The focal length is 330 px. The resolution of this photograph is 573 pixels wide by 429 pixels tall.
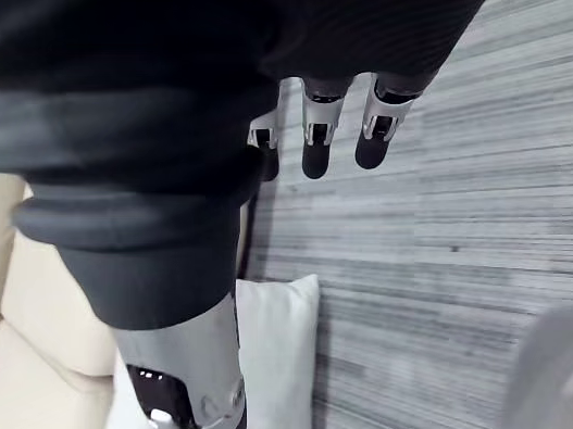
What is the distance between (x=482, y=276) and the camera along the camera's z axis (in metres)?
0.532

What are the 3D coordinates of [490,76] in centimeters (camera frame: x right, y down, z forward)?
(35.6, -24.0, 61.5)

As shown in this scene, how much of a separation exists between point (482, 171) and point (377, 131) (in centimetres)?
50.5

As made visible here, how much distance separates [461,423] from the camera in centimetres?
48.6

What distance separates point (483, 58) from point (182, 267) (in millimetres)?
742

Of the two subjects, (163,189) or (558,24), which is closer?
(163,189)

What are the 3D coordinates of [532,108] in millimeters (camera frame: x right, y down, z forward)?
(394, -170, 565)

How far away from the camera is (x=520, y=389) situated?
457 millimetres

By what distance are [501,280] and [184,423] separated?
1.876ft

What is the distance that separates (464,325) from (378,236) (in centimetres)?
20.7

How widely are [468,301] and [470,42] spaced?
0.474 metres

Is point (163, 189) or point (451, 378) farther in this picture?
point (451, 378)

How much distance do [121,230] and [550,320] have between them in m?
0.589

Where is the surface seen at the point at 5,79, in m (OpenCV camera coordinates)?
(-0.037, -0.018, 0.043)

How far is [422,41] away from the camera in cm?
7.7

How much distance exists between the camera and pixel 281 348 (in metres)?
0.599

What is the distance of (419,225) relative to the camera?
0.609 metres

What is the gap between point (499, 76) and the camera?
60.6 cm

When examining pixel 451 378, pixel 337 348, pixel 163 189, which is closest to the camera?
pixel 163 189

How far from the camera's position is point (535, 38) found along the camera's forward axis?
0.591 m

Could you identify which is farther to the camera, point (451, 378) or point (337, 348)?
point (337, 348)

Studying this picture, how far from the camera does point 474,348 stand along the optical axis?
507 mm

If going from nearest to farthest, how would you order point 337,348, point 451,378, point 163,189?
point 163,189 < point 451,378 < point 337,348
